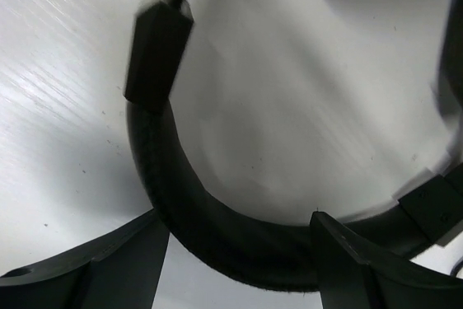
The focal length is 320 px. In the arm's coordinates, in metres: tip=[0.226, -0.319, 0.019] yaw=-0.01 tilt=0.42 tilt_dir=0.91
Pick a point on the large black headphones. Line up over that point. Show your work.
Large black headphones: at (265, 255)
Spot straight below the gripper: (237, 215)
Error right in the picture: about 0.007 m
Error up in the picture: about -0.008 m
Picture right, in the arm's axes = (cos(yaw), sin(yaw)) = (cos(-0.01), sin(-0.01)) = (1.000, -0.010)
Picture up, in the arm's axes = (-sin(yaw), cos(yaw)) = (0.010, 1.000)
Move = error right * picture right + error up * picture up = 0.007 * (1.000, -0.010) + (-0.008) * (0.010, 1.000) = (0.007, -0.008) m
Target = tip + move = (0.226, -0.319) + (0.007, -0.008) = (0.233, -0.327) m
Distance to move = sqrt(0.007^2 + (-0.008)^2) = 0.011 m
Lined up before the move (within 0.02 m)? 0.011 < 0.02, so yes
